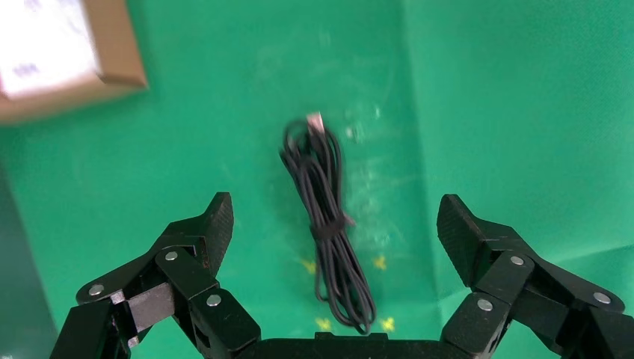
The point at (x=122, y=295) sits 9.2 cm from the camera.
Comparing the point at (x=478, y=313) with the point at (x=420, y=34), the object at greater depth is the point at (x=420, y=34).
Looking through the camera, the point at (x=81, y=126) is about 30.4 cm away.
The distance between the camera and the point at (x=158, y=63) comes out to 27.9 cm.
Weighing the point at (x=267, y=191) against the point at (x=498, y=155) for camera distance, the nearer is the point at (x=498, y=155).
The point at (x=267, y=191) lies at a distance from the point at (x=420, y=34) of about 17.2 cm.
